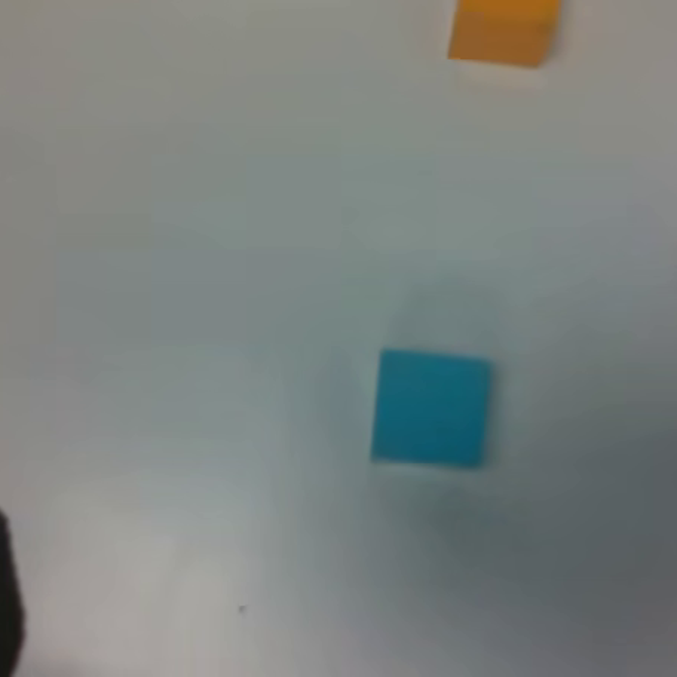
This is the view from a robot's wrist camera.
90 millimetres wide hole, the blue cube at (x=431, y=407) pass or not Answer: yes
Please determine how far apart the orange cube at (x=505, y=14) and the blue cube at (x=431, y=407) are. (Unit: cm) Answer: Straight line: 16.7 centimetres.
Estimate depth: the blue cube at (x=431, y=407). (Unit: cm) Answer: It's 33.4 centimetres away.
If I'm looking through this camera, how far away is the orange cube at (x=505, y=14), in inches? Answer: I'd estimate 14.8 inches.
